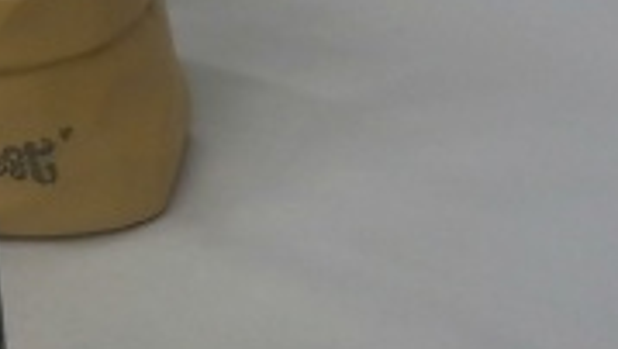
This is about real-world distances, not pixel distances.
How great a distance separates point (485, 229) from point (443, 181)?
0.89 inches

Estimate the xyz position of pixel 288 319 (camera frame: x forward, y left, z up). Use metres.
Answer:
(0.185, 0.005, -0.036)

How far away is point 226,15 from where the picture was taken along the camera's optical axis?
0.306 meters

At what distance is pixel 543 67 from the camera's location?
258mm

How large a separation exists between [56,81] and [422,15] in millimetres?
159

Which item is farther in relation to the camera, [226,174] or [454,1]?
[454,1]

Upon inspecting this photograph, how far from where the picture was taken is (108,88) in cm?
18.6

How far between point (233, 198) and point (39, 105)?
64 millimetres

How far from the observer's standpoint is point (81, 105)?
18.4 centimetres

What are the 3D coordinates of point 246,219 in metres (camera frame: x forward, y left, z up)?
(0.214, 0.018, -0.013)

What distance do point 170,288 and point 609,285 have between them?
111mm

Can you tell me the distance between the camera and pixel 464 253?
0.197 meters

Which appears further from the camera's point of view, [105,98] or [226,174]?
[226,174]

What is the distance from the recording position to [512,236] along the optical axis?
201mm

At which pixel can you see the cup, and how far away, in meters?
[32,84], 0.177 meters

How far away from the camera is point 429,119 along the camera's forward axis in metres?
0.242

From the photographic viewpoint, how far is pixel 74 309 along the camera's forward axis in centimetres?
19.4

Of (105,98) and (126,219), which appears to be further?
(126,219)
